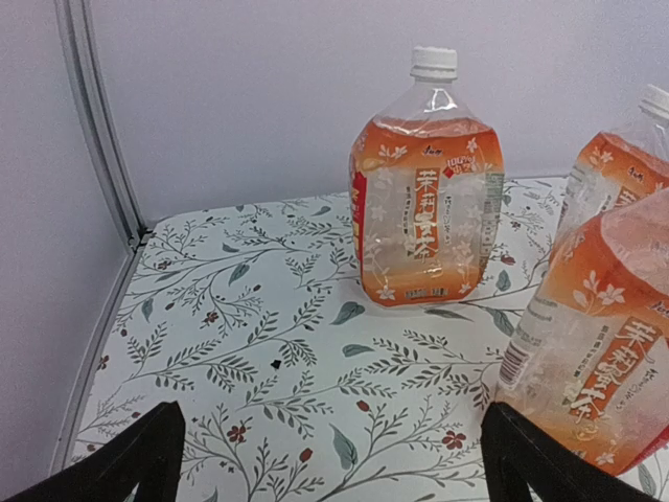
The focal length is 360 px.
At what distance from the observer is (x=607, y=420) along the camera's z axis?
0.134m

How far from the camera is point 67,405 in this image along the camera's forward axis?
23.9 cm

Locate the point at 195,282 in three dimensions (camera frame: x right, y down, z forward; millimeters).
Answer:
(-132, 36, 330)

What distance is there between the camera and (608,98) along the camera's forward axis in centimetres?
44.2

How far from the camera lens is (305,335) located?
0.273 metres

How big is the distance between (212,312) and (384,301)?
5.82 inches

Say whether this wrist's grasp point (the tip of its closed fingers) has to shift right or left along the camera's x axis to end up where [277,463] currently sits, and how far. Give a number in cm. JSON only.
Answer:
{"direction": "left", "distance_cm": 3.3}

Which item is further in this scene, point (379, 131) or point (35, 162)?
point (35, 162)

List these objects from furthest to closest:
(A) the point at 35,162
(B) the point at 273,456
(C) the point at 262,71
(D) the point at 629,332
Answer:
(C) the point at 262,71 > (A) the point at 35,162 > (B) the point at 273,456 > (D) the point at 629,332

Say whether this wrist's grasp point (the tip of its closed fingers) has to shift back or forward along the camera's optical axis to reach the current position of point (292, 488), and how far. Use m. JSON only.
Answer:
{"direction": "forward", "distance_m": 0.081}

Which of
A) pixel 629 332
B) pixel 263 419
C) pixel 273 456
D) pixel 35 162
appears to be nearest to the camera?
pixel 629 332

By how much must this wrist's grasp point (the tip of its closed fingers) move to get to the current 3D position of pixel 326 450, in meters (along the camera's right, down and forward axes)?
(-0.003, 0.073, 0.101)

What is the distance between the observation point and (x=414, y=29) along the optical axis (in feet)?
1.213

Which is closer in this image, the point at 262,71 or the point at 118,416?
the point at 118,416

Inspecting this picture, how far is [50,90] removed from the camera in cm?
27.4

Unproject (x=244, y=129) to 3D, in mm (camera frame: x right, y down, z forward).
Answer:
(-107, -144, 415)

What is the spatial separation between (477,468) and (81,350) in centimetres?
36.4

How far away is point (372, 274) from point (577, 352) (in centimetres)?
16.0

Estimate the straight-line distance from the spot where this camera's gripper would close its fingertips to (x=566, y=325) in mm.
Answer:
108

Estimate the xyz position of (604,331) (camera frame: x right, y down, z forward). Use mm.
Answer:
(115, 36, 117)

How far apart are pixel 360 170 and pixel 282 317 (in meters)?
0.137

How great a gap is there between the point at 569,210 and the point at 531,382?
0.597ft

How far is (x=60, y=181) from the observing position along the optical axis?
11.75 inches

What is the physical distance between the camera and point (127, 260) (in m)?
0.415

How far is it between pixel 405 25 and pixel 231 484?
47.3cm

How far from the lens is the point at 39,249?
25.6 cm

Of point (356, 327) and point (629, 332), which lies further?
point (356, 327)
